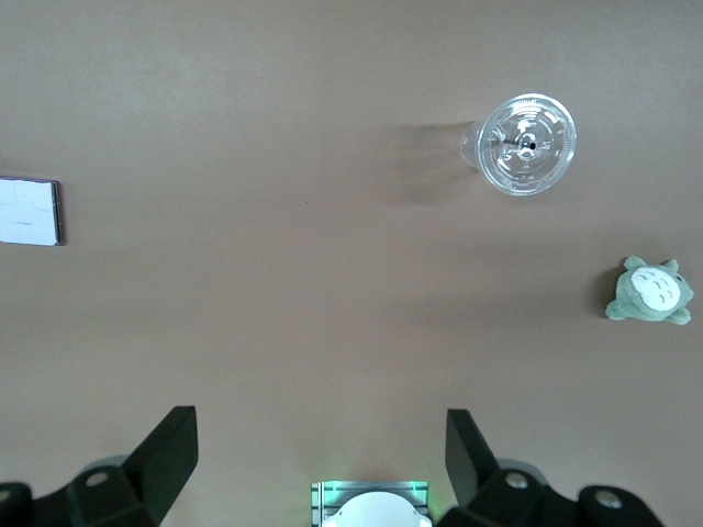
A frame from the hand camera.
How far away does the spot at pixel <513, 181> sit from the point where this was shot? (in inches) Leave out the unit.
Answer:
17.0
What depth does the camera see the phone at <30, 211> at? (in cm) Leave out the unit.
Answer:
54.8
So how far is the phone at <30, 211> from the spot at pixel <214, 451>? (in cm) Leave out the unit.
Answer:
44.2
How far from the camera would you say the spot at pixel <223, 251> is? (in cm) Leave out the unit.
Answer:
58.9
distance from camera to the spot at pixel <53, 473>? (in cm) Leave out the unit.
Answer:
68.7
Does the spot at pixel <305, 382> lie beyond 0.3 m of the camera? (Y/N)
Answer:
Y
